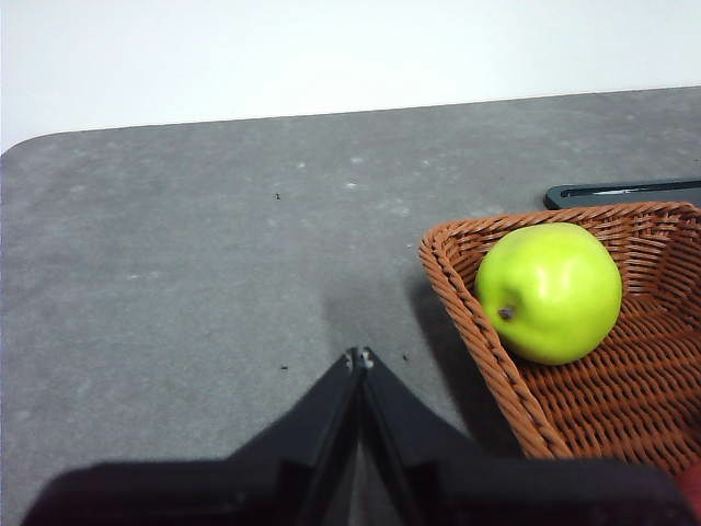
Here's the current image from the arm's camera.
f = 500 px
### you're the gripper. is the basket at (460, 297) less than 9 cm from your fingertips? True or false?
false

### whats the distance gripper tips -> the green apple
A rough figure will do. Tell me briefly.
14 cm, roughly.

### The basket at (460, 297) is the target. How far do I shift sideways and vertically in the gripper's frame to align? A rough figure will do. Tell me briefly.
You'd move 5 cm to the right and 3 cm down.

